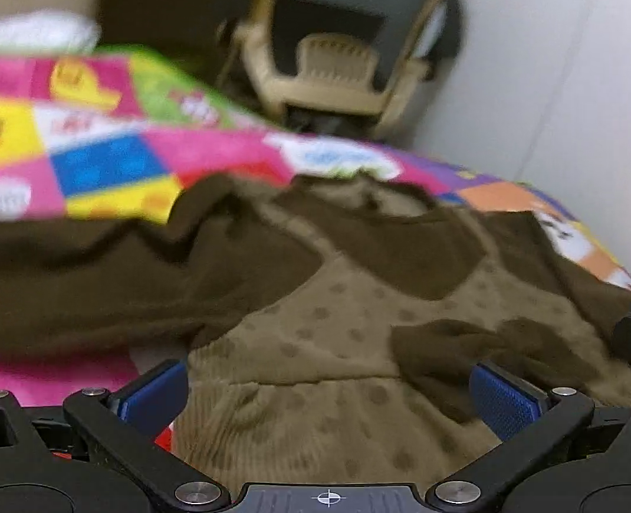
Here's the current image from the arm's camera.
Point <292, 394> is at a depth of 179 mm.
Point <322, 293> is more remote from the camera than point <256, 420> by 88 mm.
The nearer to the camera, of point <502, 295> and point <520, 32>, is point <502, 295>.
Between point <3, 283> and point <566, 304>, the one more in the foreground is point <3, 283>.
Straight-line distance, point <502, 295> to point <292, 394>: 197 mm.
The distance from point <520, 32> to point <566, 304> is 747 mm.
